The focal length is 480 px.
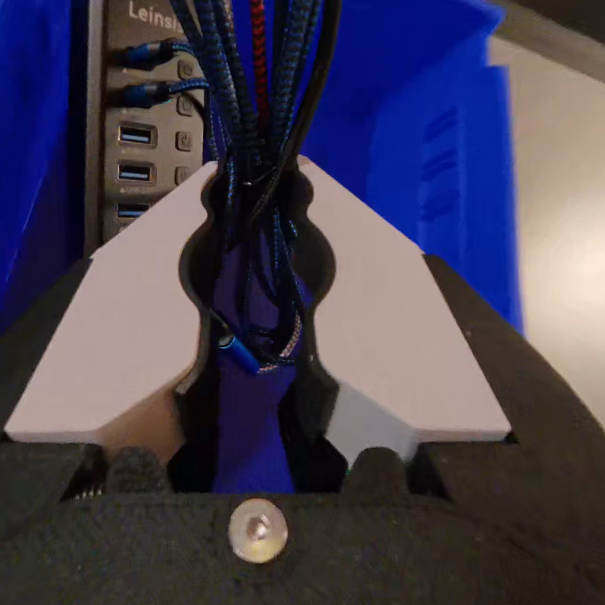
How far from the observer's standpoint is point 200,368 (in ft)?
0.245

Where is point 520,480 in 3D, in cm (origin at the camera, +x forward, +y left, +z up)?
(6.7, -2.6, -2.0)

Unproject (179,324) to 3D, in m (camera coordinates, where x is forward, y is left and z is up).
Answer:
(0.080, 0.021, -0.003)

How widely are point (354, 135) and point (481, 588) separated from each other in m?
0.284

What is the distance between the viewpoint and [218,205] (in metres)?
0.122

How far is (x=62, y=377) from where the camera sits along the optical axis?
7.1cm

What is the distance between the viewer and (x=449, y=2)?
0.218 m

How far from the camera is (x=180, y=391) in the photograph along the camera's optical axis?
0.236ft

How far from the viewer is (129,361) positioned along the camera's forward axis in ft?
0.244

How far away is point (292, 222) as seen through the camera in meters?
0.131

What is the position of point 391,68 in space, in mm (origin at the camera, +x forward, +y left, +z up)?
(264, -51, 138)

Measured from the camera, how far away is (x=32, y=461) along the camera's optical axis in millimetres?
63

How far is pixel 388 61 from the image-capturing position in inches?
10.14
